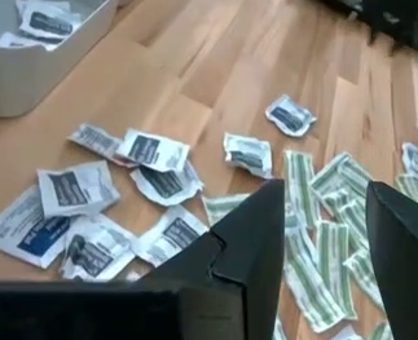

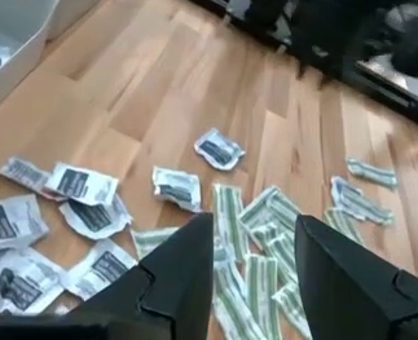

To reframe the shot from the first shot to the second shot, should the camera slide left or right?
Right.

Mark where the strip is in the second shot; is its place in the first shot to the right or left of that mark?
Right.

